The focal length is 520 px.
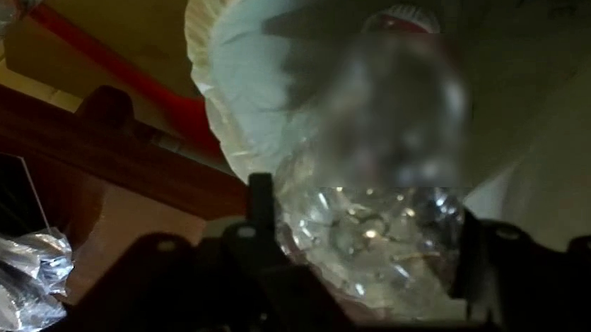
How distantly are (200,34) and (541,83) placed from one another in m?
0.171

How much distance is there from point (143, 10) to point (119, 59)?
67 mm

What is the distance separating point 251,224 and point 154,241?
2.5 centimetres

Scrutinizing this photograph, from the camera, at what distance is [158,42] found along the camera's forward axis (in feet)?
1.519

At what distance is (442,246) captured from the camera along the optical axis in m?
0.143

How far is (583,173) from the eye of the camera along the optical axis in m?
0.228

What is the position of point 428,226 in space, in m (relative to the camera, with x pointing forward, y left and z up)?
(0.140, -0.034, -0.016)

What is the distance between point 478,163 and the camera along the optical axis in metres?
0.239

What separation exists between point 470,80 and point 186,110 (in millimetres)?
300

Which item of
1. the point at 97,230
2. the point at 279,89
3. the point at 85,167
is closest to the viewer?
the point at 279,89

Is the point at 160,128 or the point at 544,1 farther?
the point at 160,128

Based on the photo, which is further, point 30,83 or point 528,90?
point 30,83

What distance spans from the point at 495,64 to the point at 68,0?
1.183ft

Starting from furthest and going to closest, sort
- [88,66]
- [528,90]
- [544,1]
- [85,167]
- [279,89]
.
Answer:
[88,66] > [85,167] > [544,1] > [528,90] > [279,89]

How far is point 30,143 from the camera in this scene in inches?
14.12

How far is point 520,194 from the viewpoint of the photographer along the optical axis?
0.230 metres

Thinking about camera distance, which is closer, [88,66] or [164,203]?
[164,203]

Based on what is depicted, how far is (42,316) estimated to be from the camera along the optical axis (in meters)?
0.450

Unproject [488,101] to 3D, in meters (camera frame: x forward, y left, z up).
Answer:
(0.274, -0.098, 0.033)

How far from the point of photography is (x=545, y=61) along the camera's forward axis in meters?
0.277

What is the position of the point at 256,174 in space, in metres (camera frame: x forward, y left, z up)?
(0.160, 0.012, -0.003)

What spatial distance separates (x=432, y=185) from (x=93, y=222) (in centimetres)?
34.6

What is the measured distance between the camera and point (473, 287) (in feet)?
0.423
